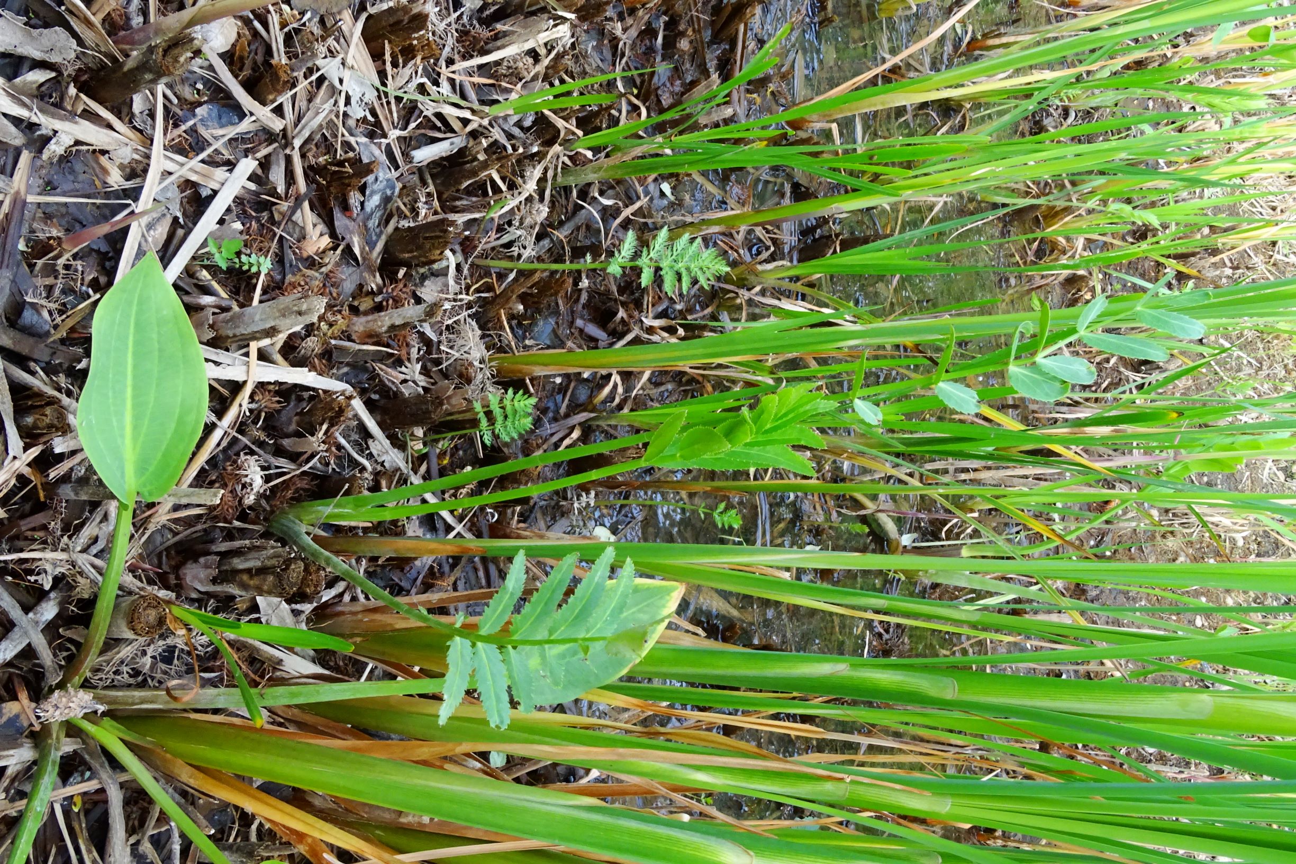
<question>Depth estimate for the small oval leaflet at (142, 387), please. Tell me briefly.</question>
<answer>About 341 millimetres from the camera.</answer>
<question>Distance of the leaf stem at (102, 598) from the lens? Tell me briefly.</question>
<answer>362 millimetres, roughly.</answer>
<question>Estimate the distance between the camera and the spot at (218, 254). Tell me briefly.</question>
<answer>That's 434 millimetres.</answer>
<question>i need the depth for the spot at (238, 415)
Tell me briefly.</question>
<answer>Maybe 437 millimetres.</answer>
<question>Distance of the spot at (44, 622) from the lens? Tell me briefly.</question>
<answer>It's about 388 millimetres away.</answer>
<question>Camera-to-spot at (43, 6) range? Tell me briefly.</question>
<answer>Approximately 390 millimetres.</answer>
